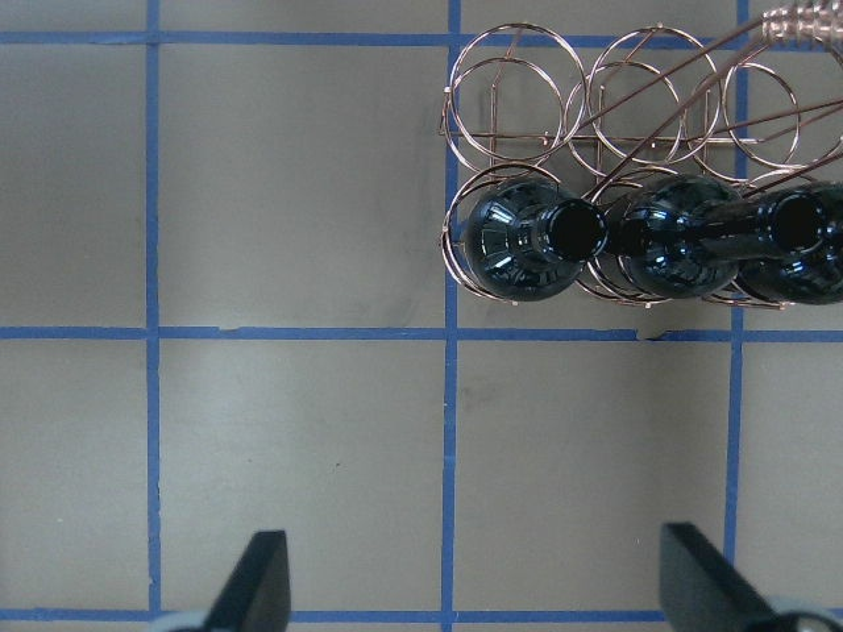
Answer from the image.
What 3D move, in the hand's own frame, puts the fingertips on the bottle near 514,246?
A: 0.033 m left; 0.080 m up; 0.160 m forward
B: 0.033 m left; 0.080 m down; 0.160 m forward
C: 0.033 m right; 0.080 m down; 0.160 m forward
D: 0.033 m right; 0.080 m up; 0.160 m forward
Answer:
D
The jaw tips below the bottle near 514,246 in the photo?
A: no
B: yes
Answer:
B
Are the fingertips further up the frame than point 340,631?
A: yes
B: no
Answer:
A
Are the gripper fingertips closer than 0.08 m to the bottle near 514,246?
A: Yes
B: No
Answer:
B
